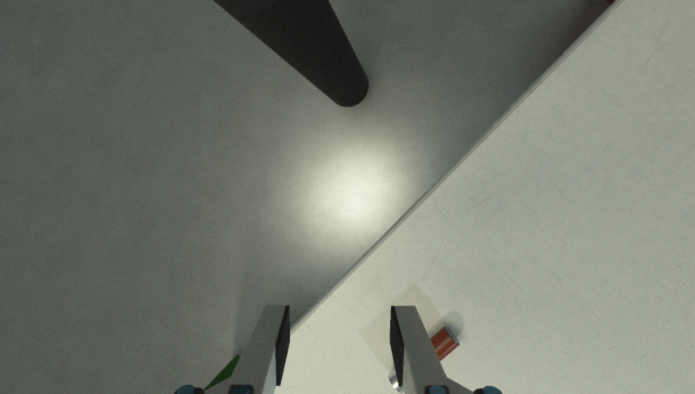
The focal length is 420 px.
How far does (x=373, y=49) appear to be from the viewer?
0.891m

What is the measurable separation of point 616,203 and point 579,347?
0.304 ft

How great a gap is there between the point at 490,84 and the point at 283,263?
585 millimetres

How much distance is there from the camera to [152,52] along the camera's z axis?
0.968 meters

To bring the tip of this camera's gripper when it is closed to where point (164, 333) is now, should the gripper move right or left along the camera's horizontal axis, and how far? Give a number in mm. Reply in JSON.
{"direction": "left", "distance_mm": 436}

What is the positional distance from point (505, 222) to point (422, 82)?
0.667 meters

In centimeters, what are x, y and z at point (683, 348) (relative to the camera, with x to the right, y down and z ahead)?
(20.3, 9.1, 25.5)

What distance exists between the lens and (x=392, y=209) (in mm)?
907

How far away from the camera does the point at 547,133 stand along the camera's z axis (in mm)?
259

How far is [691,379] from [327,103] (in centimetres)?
77.2

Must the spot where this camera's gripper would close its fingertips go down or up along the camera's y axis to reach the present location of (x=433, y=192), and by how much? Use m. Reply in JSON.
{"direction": "up", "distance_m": 0.055}

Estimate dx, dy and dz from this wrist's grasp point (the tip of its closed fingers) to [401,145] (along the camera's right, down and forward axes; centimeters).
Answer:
(11.7, -16.1, 72.2)

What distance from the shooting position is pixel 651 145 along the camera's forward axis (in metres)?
0.250

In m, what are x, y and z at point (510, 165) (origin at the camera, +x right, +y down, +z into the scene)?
(0.102, -0.020, 0.263)

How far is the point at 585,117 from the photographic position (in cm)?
25.5

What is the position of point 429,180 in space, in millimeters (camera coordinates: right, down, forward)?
(174, -36, 891)

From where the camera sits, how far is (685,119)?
24.7 cm

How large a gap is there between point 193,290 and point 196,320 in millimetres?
71

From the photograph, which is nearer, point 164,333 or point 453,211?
point 453,211

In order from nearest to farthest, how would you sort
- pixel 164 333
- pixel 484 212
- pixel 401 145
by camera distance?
pixel 484 212 → pixel 401 145 → pixel 164 333

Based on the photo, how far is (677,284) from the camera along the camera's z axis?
0.830ft

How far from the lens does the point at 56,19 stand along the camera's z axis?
1.000m

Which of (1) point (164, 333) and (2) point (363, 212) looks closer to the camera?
(2) point (363, 212)

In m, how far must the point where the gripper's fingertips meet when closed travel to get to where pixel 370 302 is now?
0.113

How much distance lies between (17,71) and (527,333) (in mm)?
1252

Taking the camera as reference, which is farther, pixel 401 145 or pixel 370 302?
pixel 401 145

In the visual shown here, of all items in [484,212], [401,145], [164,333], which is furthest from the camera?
[164,333]
